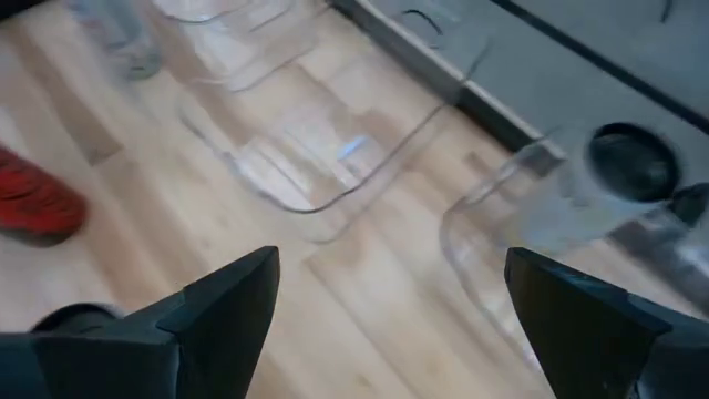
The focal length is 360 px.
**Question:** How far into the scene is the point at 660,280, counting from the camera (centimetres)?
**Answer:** 34.0 centimetres

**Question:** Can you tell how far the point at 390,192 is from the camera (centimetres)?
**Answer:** 37.8 centimetres

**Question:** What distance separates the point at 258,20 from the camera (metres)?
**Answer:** 0.482 metres

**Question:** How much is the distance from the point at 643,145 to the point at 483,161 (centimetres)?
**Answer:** 18.2 centimetres

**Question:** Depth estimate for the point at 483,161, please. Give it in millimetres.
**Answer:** 394 millimetres

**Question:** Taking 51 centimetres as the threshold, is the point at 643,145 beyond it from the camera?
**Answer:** No

